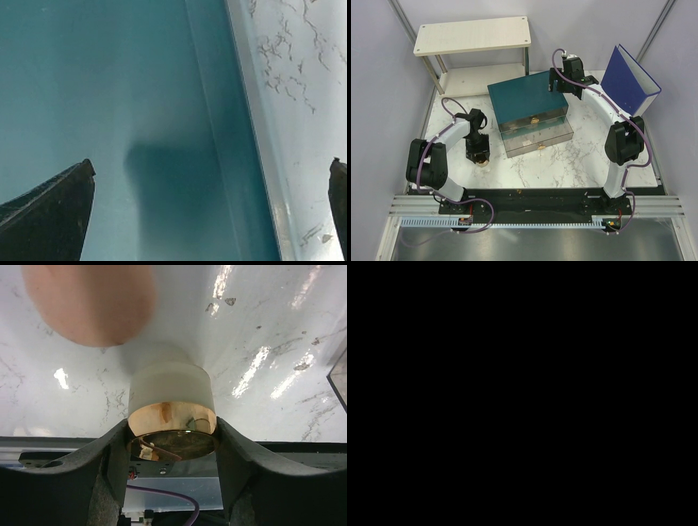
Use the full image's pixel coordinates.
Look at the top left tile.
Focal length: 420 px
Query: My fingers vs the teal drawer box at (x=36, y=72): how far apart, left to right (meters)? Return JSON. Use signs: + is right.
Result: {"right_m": -0.074}
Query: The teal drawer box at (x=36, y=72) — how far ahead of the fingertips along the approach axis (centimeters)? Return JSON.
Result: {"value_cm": 4.9}
